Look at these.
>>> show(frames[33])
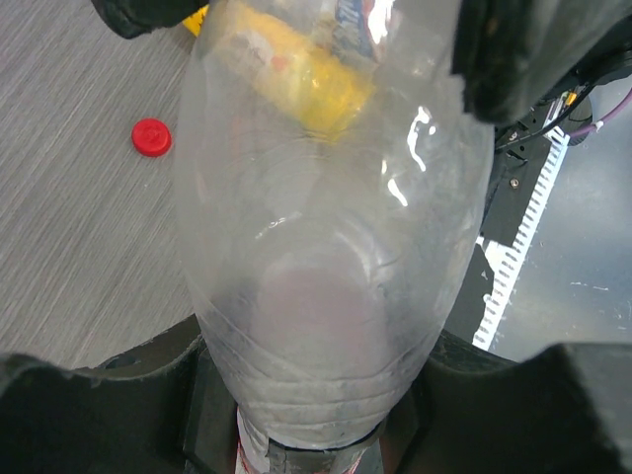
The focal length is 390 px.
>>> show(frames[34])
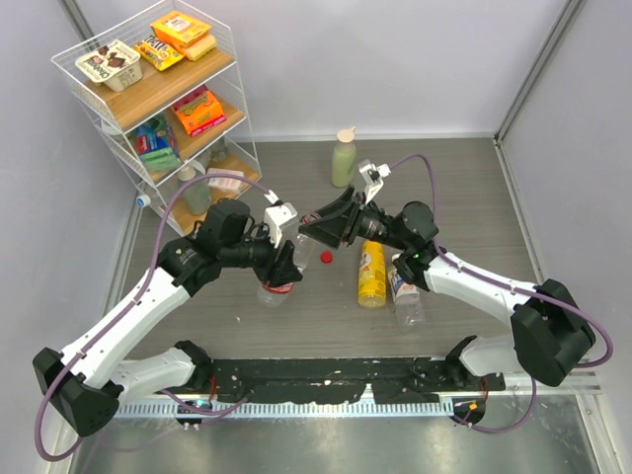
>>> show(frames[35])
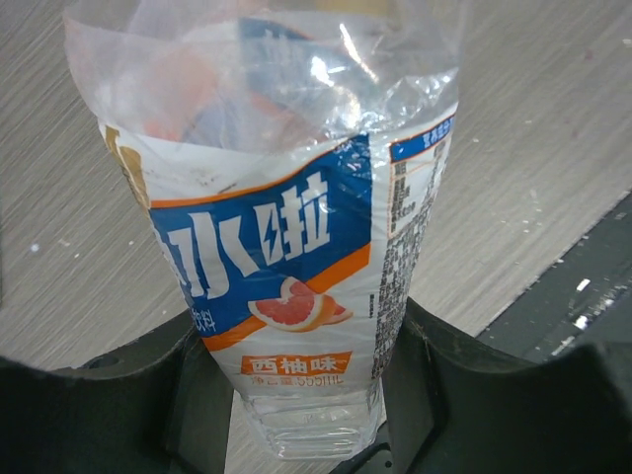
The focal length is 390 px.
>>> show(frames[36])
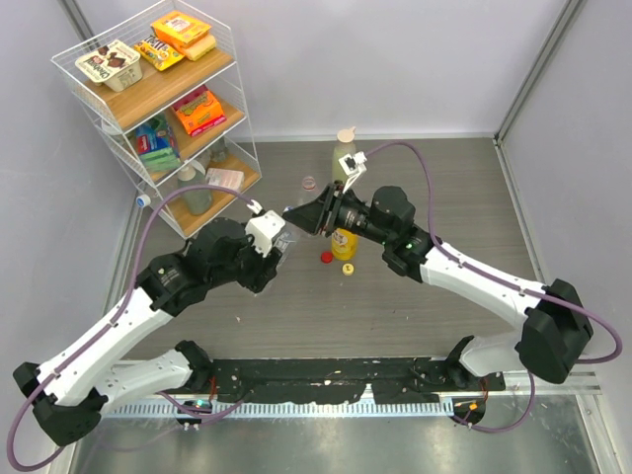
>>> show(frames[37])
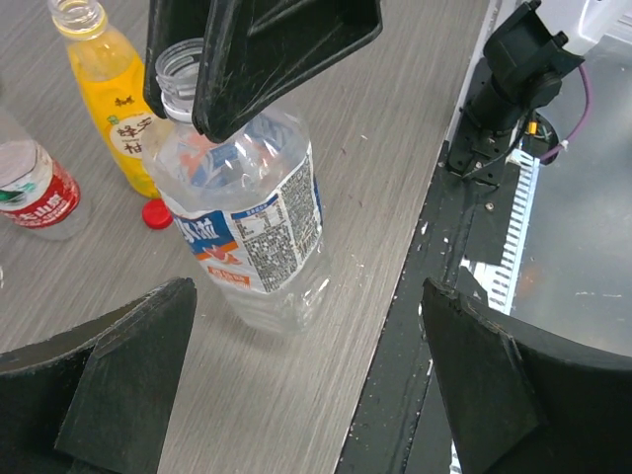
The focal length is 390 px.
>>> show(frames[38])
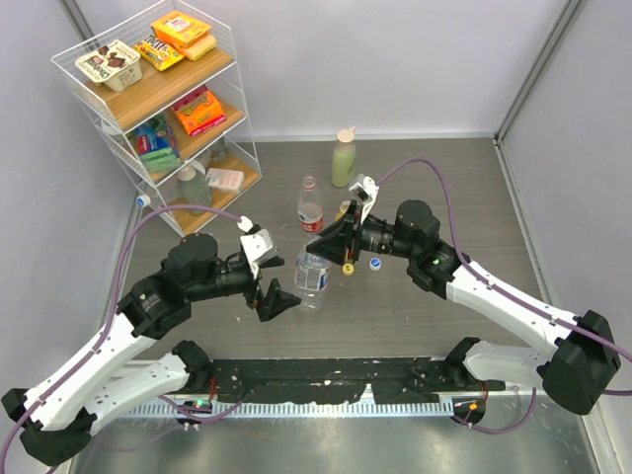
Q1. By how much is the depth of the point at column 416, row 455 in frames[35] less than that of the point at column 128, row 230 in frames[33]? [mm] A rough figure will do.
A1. 239 mm

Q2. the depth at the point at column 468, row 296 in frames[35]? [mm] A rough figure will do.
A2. 350 mm

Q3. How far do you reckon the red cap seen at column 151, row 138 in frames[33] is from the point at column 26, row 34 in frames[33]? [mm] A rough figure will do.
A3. 131 mm

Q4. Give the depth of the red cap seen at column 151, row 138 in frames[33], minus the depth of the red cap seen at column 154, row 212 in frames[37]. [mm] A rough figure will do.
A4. -80 mm

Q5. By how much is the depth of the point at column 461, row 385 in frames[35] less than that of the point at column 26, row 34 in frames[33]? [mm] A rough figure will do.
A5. 258 mm

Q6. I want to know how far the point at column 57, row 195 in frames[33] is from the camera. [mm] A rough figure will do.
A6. 314 mm

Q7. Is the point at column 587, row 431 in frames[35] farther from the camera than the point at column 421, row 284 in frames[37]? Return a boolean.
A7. false

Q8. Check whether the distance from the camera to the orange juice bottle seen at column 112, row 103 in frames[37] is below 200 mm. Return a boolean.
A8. false

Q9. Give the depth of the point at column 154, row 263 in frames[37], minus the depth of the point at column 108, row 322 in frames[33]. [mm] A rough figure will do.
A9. 84 mm

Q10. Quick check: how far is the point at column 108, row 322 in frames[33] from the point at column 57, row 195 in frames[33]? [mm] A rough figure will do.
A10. 112 mm

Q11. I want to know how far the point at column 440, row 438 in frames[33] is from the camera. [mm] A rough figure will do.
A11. 64 mm

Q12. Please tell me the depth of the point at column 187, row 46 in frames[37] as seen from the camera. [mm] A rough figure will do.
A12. 151 mm

